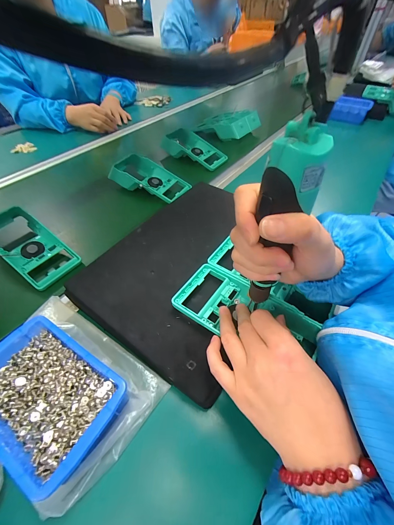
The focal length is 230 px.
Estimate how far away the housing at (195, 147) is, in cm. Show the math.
Edges: (165, 137), (227, 161)
Actual size: about 18.5 cm
Size in pixels = sqrt((227 - 165)^2 + (161 - 137)^2) = 66 px
Depth = focal length * actual size / size in pixels = 230 * 18.5 / 66 = 64.5 cm
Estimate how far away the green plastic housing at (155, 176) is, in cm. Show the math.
Edges: (115, 163), (181, 195)
Actual size: about 16.9 cm
Size in pixels = sqrt((181 - 115)^2 + (195 - 163)^2) = 73 px
Depth = focal length * actual size / size in pixels = 230 * 16.9 / 73 = 53.2 cm
